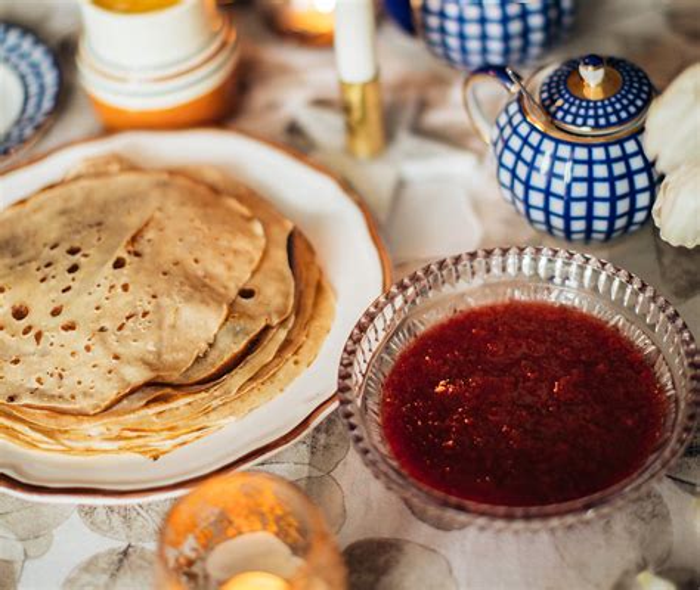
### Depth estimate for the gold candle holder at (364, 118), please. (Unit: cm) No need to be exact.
The depth is 90 centimetres.

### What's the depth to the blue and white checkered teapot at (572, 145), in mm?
764 millimetres or so.

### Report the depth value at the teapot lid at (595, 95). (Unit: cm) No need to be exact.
Around 76 centimetres.

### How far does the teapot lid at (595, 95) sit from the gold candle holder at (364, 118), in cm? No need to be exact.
Approximately 18 centimetres.

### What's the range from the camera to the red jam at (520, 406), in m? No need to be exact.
It's 0.70 metres away.

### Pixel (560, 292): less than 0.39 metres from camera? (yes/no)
no

